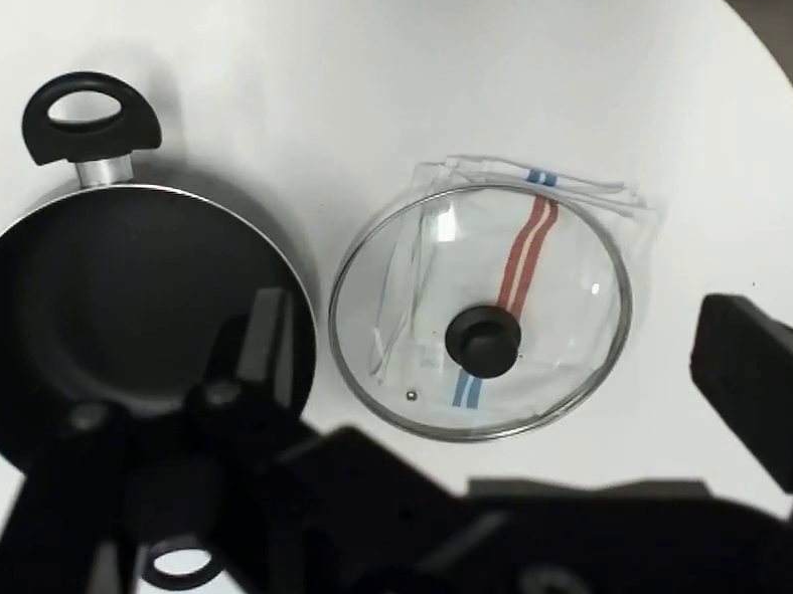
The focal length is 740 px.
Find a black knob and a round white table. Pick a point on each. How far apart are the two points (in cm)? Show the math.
Black knob: at (489, 348), depth ~ 58.1 cm
Round white table: at (412, 21), depth ~ 55.7 cm
Gap across the image ~ 25.9 cm
Depth gap = 58.1 - 55.7 = 2.4 cm
Total distance = sqrt(gap across the image**2 + depth gap**2) = sqrt(25.9**2 + 2.4**2) = 26.0 cm
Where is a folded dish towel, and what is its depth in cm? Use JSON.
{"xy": [583, 186], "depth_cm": 60.8}
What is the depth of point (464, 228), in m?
0.59
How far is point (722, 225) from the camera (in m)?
0.63
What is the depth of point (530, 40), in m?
0.57
